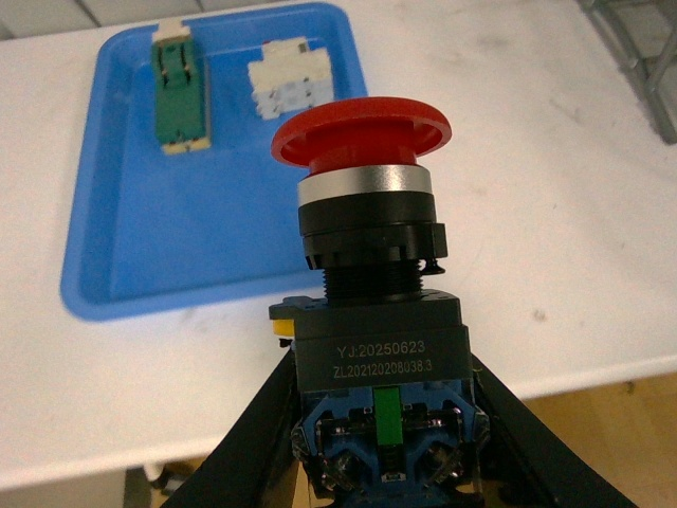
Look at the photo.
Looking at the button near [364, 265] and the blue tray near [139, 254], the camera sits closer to the button.
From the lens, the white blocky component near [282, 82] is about 15in away.
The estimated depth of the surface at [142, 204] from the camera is 15in.
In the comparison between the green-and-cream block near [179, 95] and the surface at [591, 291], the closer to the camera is the surface at [591, 291].
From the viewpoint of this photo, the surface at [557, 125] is 16in away.
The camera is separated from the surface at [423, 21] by 18in.
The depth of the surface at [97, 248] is 13in.
